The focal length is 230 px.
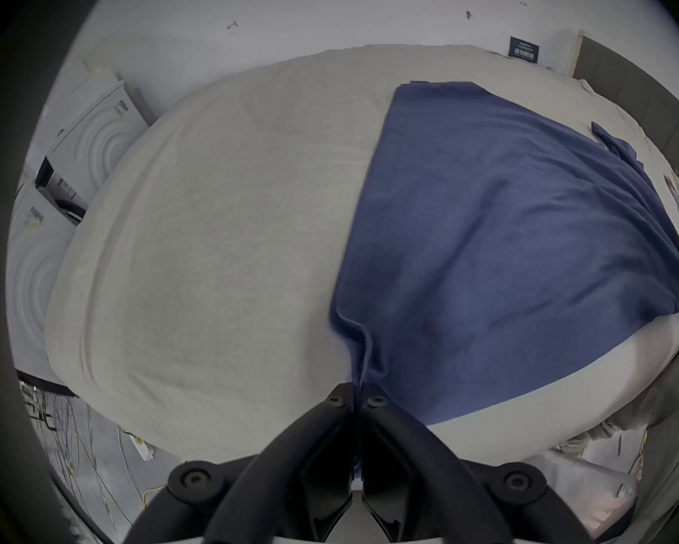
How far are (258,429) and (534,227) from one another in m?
0.281

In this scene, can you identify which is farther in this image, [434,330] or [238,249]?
[238,249]

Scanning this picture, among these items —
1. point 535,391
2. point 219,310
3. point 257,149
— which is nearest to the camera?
point 535,391

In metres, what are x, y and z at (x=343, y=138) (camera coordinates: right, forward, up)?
(0.003, 0.252, 0.162)

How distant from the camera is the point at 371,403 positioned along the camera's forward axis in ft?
0.272

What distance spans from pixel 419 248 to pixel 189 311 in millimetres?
207

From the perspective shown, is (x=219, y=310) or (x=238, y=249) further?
(x=238, y=249)

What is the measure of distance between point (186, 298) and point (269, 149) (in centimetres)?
20.7

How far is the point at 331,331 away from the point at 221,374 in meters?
0.095

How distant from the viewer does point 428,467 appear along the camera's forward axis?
1.81 inches

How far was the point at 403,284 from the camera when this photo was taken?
0.513 ft

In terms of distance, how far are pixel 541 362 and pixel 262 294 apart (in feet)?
0.728

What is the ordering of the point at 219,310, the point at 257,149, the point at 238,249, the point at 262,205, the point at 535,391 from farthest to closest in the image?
the point at 257,149, the point at 262,205, the point at 238,249, the point at 219,310, the point at 535,391

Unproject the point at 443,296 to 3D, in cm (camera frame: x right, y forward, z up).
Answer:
(7.1, 14.6, -1.6)

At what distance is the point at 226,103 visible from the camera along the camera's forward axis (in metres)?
0.438

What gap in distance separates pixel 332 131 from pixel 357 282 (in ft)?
0.702

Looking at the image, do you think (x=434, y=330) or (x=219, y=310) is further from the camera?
(x=219, y=310)

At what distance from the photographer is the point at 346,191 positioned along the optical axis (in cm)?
21.0

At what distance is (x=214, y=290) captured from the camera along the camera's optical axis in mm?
188

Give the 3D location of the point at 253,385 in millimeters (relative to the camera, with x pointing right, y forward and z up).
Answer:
(-63, 147, -80)

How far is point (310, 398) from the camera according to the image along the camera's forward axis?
13.7 cm

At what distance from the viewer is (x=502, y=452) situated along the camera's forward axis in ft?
0.321

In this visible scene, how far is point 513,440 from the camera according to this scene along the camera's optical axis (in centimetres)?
10.0
